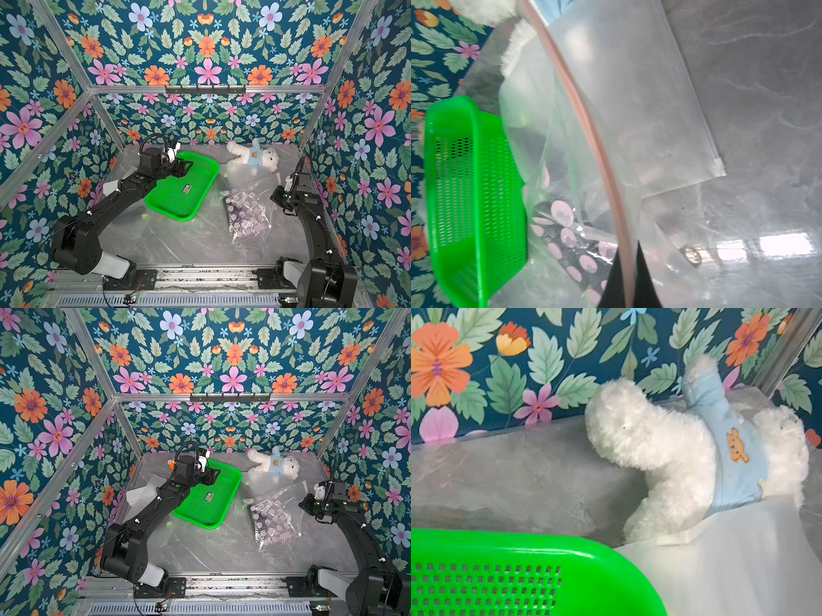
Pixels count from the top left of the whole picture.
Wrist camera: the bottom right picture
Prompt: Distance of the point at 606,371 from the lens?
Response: About 56.8 centimeters.

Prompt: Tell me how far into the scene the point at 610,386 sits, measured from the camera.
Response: About 39.5 centimeters.

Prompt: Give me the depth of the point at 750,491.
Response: About 47.1 centimeters.

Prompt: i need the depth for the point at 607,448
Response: About 39.9 centimeters.

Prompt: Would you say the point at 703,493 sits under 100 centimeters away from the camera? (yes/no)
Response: Yes.

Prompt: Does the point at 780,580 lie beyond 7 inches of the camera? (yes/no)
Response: Yes.

